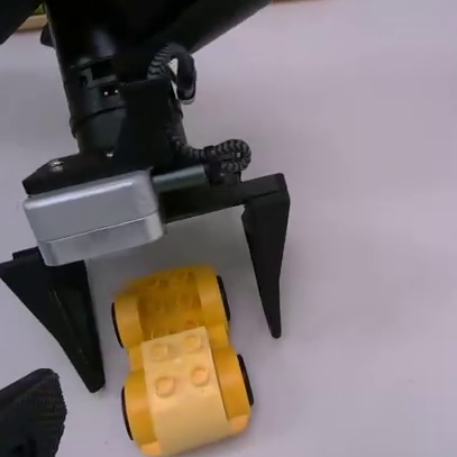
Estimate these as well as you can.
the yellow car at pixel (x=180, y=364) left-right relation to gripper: Left.
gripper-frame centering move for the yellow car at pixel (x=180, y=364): 4.3 cm to the left; 7.1 cm down.
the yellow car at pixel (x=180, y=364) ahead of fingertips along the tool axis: 8.5 cm.
